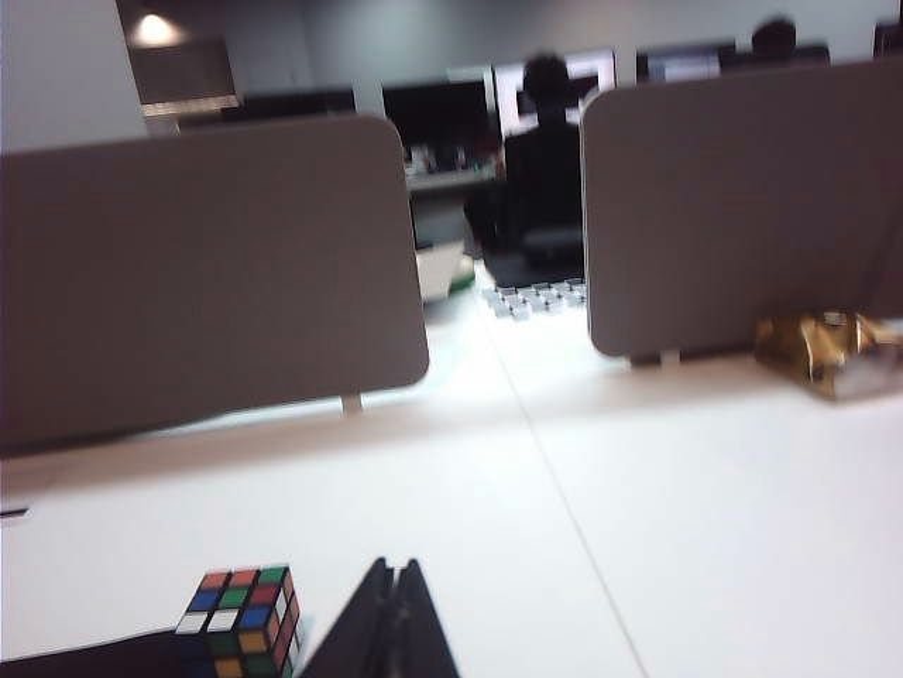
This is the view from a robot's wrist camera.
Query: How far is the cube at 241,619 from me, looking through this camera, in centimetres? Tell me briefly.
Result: About 38.7 cm from the camera.
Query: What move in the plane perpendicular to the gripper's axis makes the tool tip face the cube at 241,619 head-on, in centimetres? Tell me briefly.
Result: Roughly 12.5 cm to the left and 26.5 cm down.
